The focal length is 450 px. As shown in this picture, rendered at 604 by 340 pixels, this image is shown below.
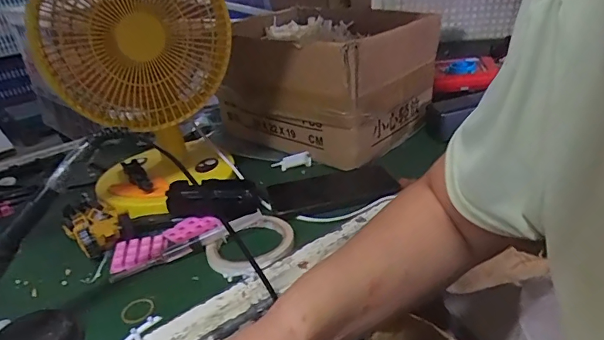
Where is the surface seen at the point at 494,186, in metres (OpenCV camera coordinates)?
(0.125, 0.010, 0.292)

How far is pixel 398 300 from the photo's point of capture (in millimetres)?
341

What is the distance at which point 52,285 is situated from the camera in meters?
0.482

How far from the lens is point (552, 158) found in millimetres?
248

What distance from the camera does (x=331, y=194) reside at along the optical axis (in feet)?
2.101

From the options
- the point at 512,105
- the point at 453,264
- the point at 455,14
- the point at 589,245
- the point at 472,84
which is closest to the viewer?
the point at 589,245

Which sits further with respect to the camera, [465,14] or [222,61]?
[465,14]

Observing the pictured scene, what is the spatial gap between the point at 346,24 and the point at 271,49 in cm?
13.9

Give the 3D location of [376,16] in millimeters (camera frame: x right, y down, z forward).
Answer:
(135, -279, 818)

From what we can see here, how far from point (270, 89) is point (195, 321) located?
53.9cm

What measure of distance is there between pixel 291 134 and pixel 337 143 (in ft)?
0.284

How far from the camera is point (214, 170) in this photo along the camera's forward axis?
2.072 feet

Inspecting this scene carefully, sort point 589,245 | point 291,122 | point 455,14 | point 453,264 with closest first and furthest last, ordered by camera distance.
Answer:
point 589,245
point 453,264
point 291,122
point 455,14

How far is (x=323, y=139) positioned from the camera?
640 millimetres

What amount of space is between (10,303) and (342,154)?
0.426m

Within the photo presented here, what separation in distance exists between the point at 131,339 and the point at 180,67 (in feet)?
1.044

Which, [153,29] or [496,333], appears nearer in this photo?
[153,29]

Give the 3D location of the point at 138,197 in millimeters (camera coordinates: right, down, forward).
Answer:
(-211, 35, 582)

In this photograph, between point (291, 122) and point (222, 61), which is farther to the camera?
point (291, 122)

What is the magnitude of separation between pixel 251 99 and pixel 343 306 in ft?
1.950

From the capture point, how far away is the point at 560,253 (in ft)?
0.792

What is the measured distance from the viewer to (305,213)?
0.549 meters

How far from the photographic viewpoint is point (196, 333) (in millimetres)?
385
